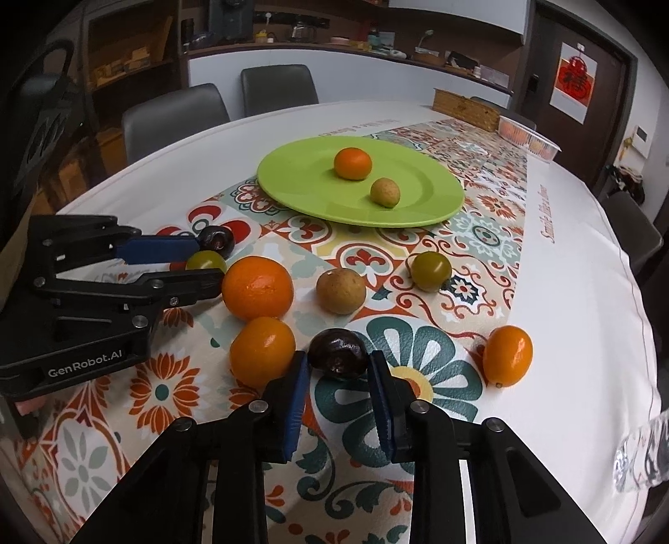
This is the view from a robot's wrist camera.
Of the point at (432, 156) and the small orange seen at (508, 356), the shallower in depth is the small orange seen at (508, 356).
The estimated distance from the dark brown fruit seen at (338, 352) to the small orange seen at (508, 356) is 94 millimetres.
From the viewpoint of this photo, the point at (382, 81) is 1412 millimetres away.
The estimated distance from the point at (222, 306) to the point at (357, 463) is 120 millimetres.
The dark brown fruit seen at (338, 352) is at a depth of 114 millimetres.
